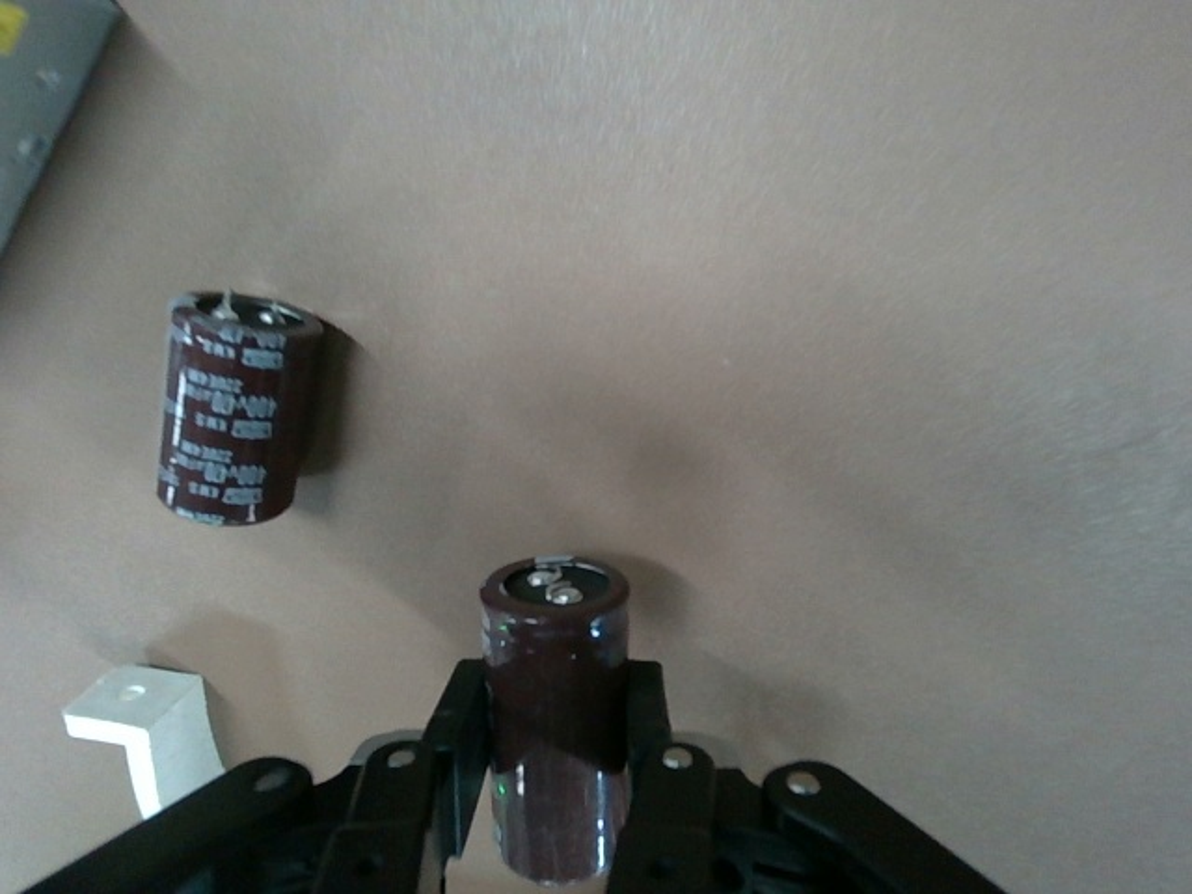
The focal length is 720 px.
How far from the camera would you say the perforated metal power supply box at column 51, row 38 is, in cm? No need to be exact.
Close to 15 cm.
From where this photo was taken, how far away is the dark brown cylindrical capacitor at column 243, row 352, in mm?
Estimated at 147 mm.
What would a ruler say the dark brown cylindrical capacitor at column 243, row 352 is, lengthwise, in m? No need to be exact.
About 0.05 m, I think.
